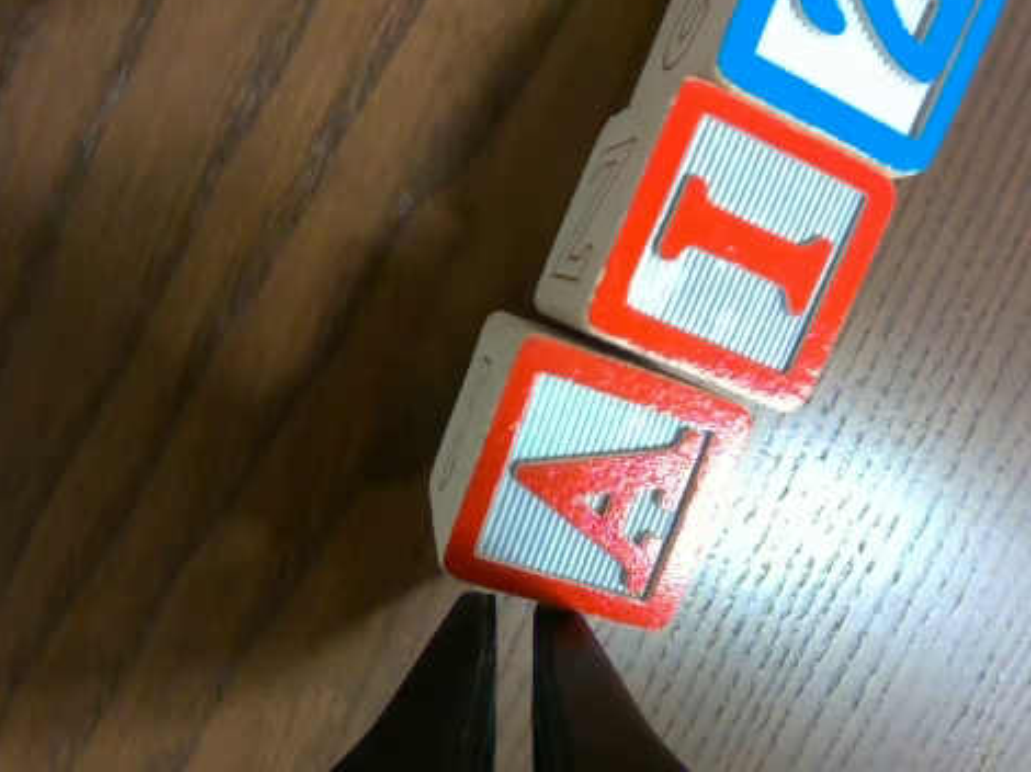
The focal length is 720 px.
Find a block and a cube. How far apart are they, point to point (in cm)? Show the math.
Block: pixel (588, 446), depth ≈ 8.2 cm
Cube: pixel (858, 51), depth ≈ 7.8 cm
Gap in the image plane ≈ 5.3 cm
Depth gap = 8.2 - 7.8 = 0.4 cm
Straight-line distance = √(gap in the image plane² + depth gap²) = √(5.3² + 0.4²) = 5.3 cm
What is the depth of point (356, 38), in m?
0.098
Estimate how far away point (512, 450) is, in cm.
8.1
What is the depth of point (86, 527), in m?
0.104
